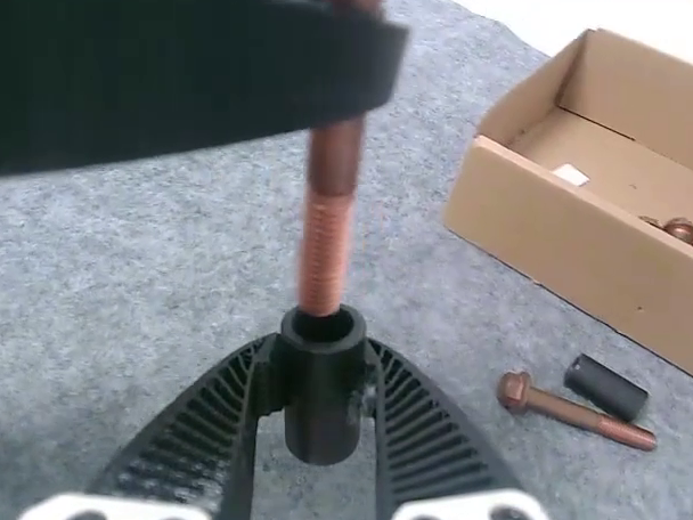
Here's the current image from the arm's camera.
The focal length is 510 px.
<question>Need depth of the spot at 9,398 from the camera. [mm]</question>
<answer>226 millimetres</answer>
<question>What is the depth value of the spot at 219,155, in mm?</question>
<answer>337 millimetres</answer>
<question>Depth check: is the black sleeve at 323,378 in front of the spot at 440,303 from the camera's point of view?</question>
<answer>yes</answer>
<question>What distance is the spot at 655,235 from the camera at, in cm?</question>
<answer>24.1 centimetres</answer>
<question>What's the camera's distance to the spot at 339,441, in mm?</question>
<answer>126 millimetres</answer>
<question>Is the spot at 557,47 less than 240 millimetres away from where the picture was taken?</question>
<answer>no</answer>
